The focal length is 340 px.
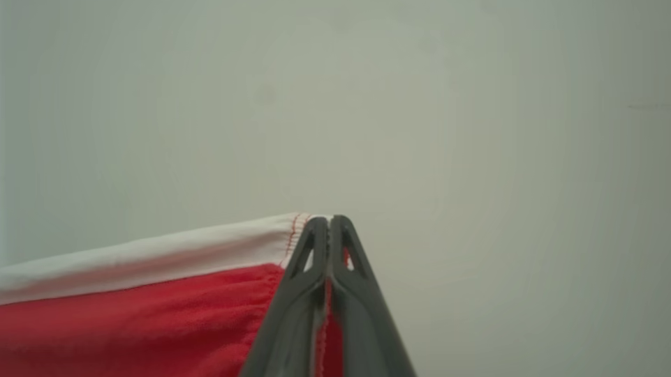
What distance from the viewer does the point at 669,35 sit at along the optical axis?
37.8 cm

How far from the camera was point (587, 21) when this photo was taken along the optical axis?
1.310 feet

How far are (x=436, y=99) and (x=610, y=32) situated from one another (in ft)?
0.686

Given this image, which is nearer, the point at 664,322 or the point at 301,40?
the point at 664,322

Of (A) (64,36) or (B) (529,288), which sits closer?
(B) (529,288)

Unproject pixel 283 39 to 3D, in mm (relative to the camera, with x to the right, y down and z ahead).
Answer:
(-67, -194, 465)

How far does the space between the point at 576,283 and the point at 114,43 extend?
67.6 cm

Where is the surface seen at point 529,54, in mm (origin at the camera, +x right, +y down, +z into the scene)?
(229, -159, 411)

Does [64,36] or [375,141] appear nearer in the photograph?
[375,141]

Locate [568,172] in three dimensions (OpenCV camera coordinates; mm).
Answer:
(268, -19, 388)

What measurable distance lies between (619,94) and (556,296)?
24.0 centimetres

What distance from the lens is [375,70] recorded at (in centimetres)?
44.5

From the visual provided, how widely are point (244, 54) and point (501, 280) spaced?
1.427ft

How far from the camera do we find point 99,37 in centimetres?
50.2

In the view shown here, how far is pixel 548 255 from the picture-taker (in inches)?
15.02

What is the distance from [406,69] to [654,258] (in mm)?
347

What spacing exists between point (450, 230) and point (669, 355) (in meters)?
0.256

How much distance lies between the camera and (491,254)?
15.62 inches

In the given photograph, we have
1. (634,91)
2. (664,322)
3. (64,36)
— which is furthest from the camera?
(64,36)

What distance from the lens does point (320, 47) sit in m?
0.456

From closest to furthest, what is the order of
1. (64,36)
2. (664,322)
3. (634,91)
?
(664,322)
(634,91)
(64,36)

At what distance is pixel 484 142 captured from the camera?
16.02 inches

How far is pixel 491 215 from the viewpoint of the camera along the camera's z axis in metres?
0.399
